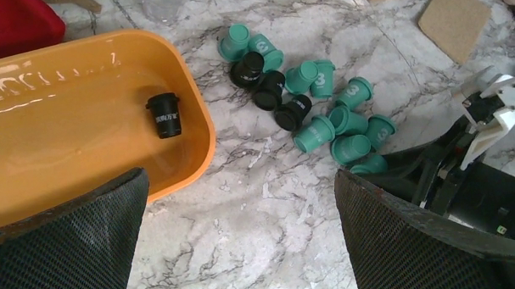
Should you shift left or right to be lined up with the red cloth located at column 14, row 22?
Relative to the end effector, the red cloth located at column 14, row 22 falls on the left.
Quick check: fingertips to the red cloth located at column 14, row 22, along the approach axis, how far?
Ignoring sideways offset, the red cloth located at column 14, row 22 is ahead of the fingertips along the gripper's axis by 0.220 m.
